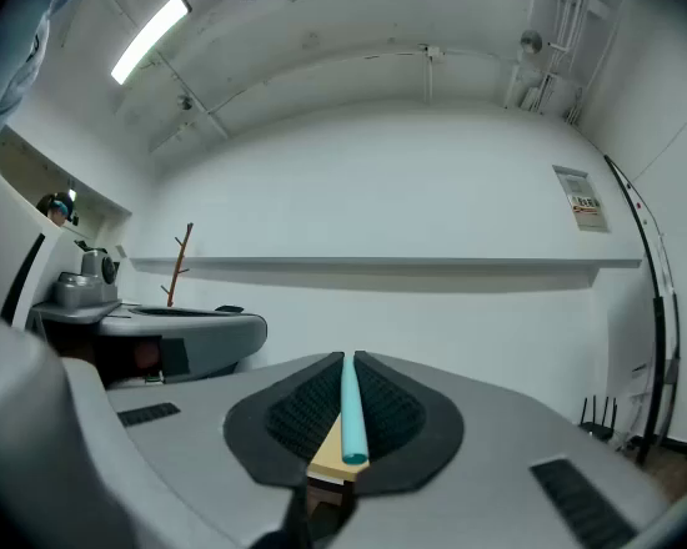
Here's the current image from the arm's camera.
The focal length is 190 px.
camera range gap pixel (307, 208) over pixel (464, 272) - 18 cm
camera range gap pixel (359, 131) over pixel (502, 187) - 41 cm
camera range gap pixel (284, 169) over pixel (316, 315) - 22 cm
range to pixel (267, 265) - 135 cm
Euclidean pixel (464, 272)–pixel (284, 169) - 153 cm
